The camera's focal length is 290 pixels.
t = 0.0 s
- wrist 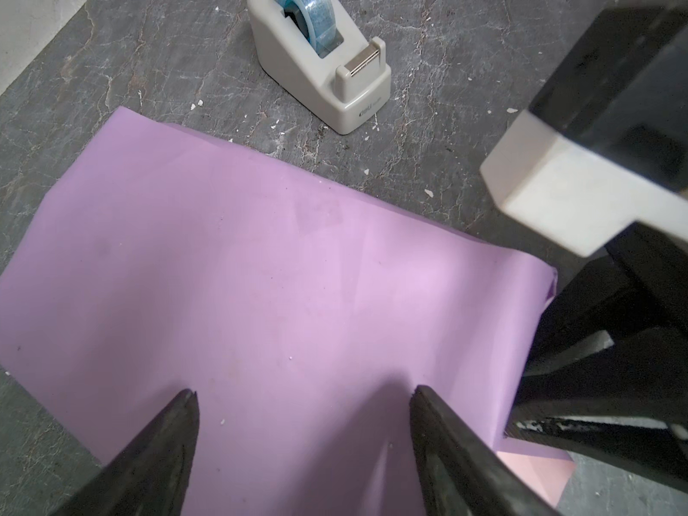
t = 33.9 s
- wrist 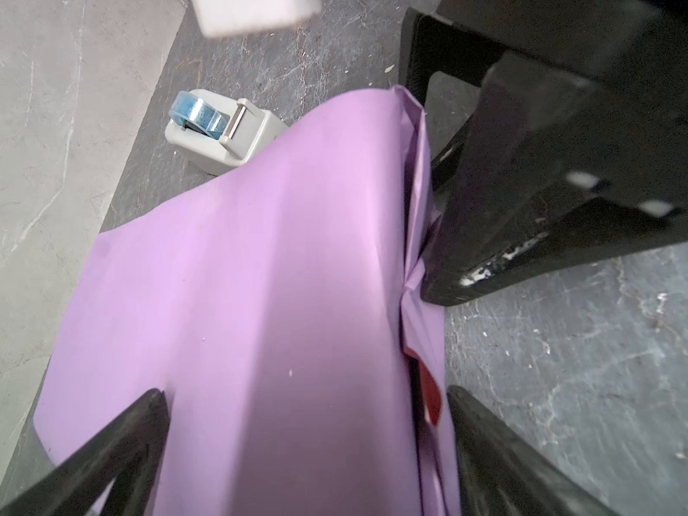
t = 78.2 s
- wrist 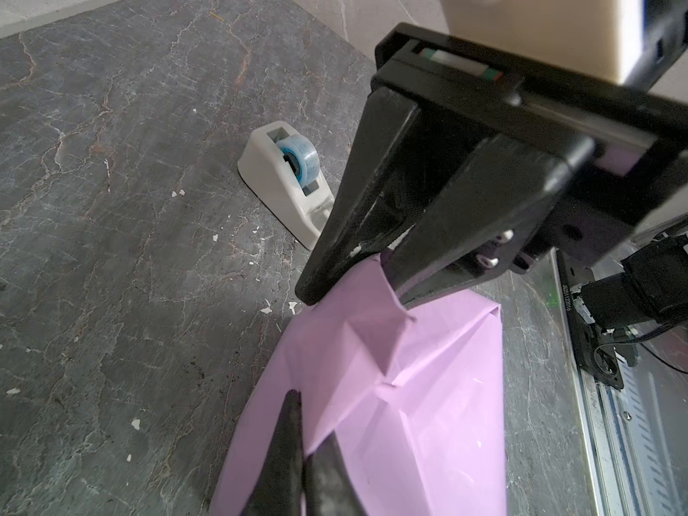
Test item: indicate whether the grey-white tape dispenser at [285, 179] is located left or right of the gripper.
left
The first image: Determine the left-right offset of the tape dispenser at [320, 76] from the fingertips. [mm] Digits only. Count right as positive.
14
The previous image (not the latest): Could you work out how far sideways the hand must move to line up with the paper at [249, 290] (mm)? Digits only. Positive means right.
-18
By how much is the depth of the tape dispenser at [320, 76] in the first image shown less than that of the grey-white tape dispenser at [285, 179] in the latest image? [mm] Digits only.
65
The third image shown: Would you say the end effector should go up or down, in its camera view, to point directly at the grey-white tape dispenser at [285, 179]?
up
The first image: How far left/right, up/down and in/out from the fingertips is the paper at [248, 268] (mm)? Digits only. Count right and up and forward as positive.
[-21, 27, 40]
